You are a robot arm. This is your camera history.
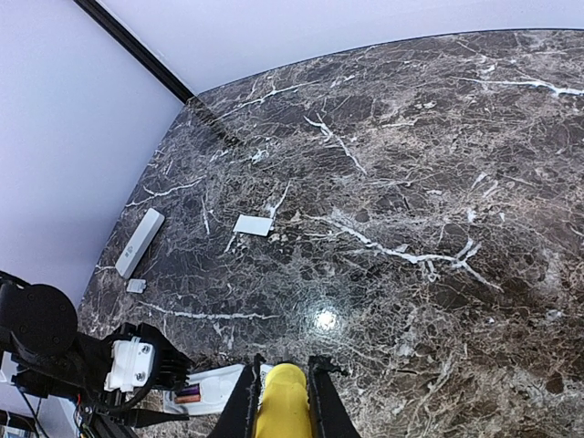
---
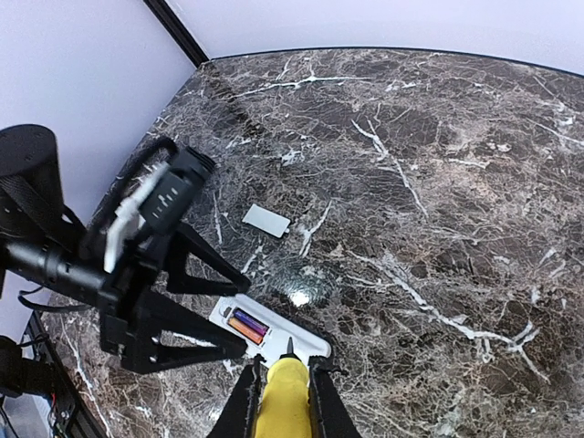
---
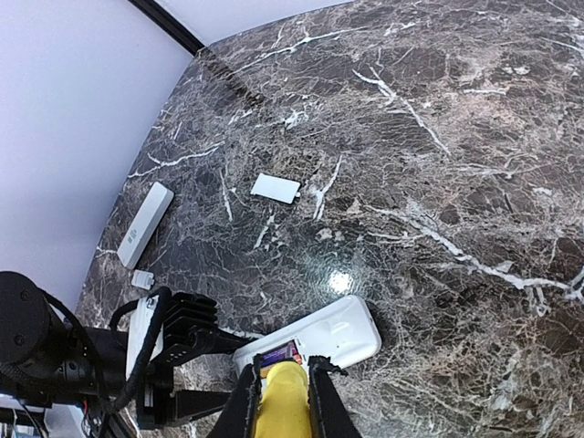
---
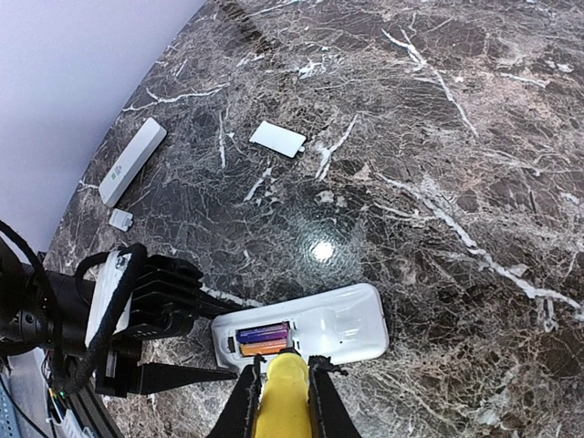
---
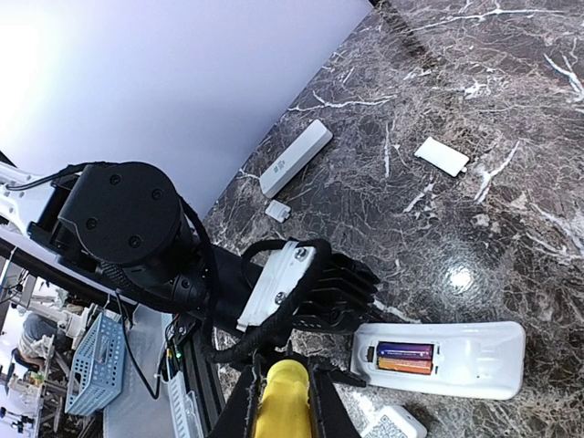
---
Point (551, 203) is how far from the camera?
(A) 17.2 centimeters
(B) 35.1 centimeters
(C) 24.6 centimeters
A
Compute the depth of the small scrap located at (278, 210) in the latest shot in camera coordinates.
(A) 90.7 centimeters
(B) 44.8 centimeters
B
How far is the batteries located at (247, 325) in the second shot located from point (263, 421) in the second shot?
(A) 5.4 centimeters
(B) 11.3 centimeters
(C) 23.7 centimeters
C
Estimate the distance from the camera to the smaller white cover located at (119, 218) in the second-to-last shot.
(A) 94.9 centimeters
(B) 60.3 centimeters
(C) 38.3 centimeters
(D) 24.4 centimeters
C
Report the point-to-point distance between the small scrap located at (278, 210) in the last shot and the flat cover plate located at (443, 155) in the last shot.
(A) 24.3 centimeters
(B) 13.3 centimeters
A
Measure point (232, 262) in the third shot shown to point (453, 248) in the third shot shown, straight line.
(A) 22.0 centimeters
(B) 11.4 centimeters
A
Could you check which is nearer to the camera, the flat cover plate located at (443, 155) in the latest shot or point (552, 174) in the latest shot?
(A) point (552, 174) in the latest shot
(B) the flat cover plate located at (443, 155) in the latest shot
A
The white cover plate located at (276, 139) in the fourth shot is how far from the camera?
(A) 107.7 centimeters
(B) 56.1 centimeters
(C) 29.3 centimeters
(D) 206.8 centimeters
C
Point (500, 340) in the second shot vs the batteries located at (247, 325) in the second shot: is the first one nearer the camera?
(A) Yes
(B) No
A
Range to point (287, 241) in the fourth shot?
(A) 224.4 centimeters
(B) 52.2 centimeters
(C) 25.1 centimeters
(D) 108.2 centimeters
C
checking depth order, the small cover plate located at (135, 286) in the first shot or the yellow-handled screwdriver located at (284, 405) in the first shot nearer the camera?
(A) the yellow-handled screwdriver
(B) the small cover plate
A
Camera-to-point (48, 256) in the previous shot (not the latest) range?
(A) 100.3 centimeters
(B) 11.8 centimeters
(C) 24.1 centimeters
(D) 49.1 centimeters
D
